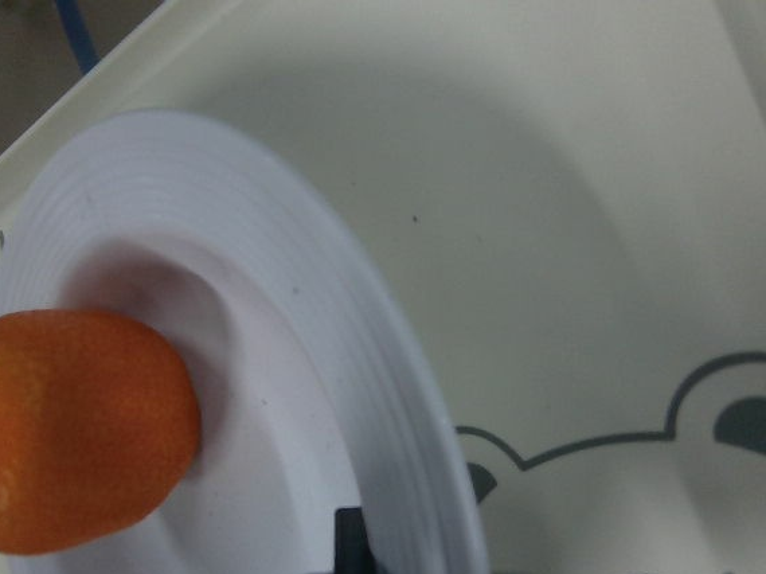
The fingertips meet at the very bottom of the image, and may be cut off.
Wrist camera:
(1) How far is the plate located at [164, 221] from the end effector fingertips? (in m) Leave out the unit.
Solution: 0.10
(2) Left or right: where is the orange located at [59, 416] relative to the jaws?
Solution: left
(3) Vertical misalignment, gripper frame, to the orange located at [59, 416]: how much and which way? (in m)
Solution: 0.04 up
